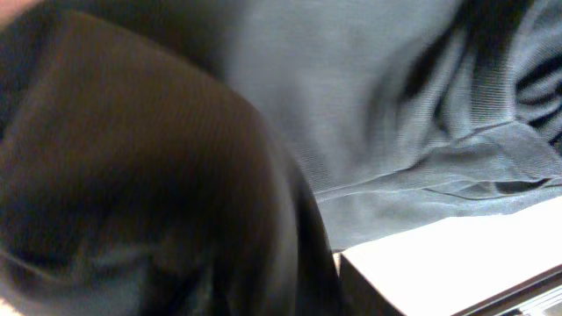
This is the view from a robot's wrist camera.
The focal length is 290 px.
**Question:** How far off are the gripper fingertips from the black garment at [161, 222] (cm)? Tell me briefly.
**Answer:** 5.2 cm away.

